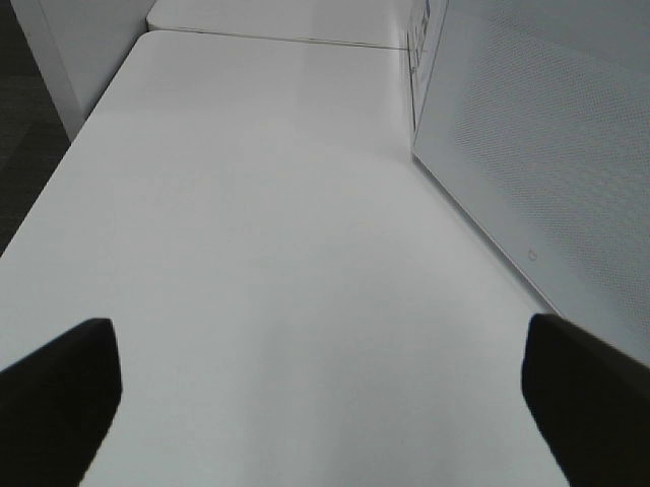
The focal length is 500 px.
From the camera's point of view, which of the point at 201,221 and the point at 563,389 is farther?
the point at 201,221

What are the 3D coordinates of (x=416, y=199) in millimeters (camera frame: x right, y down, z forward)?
(97, -23, 515)

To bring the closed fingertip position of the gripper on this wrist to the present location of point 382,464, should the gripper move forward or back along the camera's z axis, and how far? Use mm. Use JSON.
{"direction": "forward", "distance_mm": 221}

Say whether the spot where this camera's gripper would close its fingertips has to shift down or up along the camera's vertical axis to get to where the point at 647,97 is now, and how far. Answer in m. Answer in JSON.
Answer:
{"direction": "up", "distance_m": 0.103}

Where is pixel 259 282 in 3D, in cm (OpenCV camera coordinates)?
(-5.5, 5.4, 43.8)

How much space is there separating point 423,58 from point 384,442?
0.399 meters

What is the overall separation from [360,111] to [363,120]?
0.019m

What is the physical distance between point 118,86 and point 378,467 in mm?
530

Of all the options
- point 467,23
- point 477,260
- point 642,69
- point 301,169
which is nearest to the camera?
point 642,69

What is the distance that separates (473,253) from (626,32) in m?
0.227

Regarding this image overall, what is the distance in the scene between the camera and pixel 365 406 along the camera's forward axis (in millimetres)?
368

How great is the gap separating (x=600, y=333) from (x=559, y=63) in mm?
201

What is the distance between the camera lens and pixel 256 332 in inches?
15.95

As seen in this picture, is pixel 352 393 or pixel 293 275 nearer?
pixel 352 393

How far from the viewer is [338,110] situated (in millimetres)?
614

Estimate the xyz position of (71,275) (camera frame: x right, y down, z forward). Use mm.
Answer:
(-217, 47, 437)

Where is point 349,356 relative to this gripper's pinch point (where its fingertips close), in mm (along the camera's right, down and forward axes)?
(21, 75, 273)

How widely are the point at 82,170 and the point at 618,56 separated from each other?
48.4 cm

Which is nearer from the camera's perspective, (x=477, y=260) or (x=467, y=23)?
(x=467, y=23)

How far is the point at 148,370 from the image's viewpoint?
0.381 m

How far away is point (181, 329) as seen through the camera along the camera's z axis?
0.405 meters

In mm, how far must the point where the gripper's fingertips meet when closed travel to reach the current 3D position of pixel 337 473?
256

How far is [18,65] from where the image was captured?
6.151 ft

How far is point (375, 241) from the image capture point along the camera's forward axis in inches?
18.70

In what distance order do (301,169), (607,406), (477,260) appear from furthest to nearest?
(301,169), (477,260), (607,406)

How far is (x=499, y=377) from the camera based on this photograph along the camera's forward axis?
1.273 ft

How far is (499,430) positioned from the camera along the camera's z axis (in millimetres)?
361
